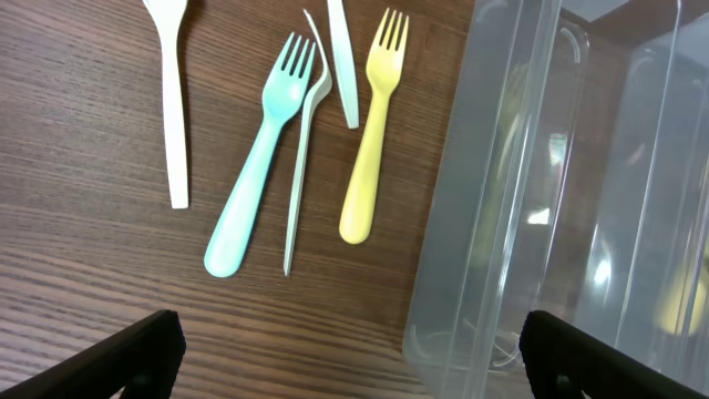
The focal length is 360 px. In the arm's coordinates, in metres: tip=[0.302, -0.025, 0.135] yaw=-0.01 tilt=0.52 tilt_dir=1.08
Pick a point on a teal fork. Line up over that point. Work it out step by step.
Teal fork: at (286, 83)
Going straight down, the gripper lands at: (295, 251)
Error right in the image ≈ -0.007 m
Error up in the image ≈ 0.109 m
Image right, in the arm's axes = (cos(yaw), sin(yaw)) = (cos(-0.01), sin(-0.01)) = (1.000, -0.010)
Image up, in the arm's axes = (-sin(yaw), cos(yaw)) = (0.010, 1.000)
Move = error right × image right + error up × image up = -0.007 × (1.000, -0.010) + 0.109 × (0.010, 1.000) = (-0.006, 0.109) m
Target = tip + move = (0.302, -0.025) + (-0.006, 0.109) = (0.296, 0.084) m
Distance to move = √((-0.006)² + 0.109²) = 0.109 m
Lined up before moving (within 0.02 m)? 0.109 ≥ 0.02, so no
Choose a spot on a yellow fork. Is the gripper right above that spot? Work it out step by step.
Yellow fork: at (384, 64)
Going straight down, the gripper lands at: (295, 251)
Error right in the image ≈ 0.061 m
Error up in the image ≈ 0.129 m
Image right, in the arm's axes = (cos(yaw), sin(yaw)) = (cos(-0.01), sin(-0.01)) = (1.000, -0.010)
Image up, in the arm's axes = (-sin(yaw), cos(yaw)) = (0.010, 1.000)
Move = error right × image right + error up × image up = 0.061 × (1.000, -0.010) + 0.129 × (0.010, 1.000) = (0.062, 0.128) m
Target = tip + move = (0.302, -0.025) + (0.062, 0.128) = (0.364, 0.103) m
Distance to move = √(0.062² + 0.128²) = 0.142 m
Lined up (within 0.02 m)? 0.142 ≥ 0.02, so no
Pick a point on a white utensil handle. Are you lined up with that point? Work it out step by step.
White utensil handle: at (173, 112)
Going straight down, the gripper lands at: (295, 251)
Error right in the image ≈ -0.074 m
Error up in the image ≈ 0.085 m
Image right, in the arm's axes = (cos(yaw), sin(yaw)) = (cos(-0.01), sin(-0.01)) = (1.000, -0.010)
Image up, in the arm's axes = (-sin(yaw), cos(yaw)) = (0.010, 1.000)
Move = error right × image right + error up × image up = -0.074 × (1.000, -0.010) + 0.085 × (0.010, 1.000) = (-0.073, 0.086) m
Target = tip + move = (0.302, -0.025) + (-0.073, 0.086) = (0.229, 0.061) m
Distance to move = √((-0.073)² + 0.086²) = 0.113 m
Lined up (within 0.02 m)? 0.113 ≥ 0.02, so no
